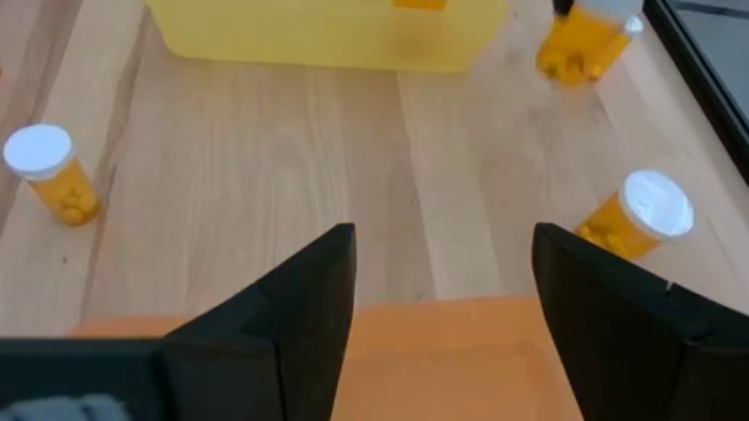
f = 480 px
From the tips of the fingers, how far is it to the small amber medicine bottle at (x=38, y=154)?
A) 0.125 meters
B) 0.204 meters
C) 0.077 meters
B
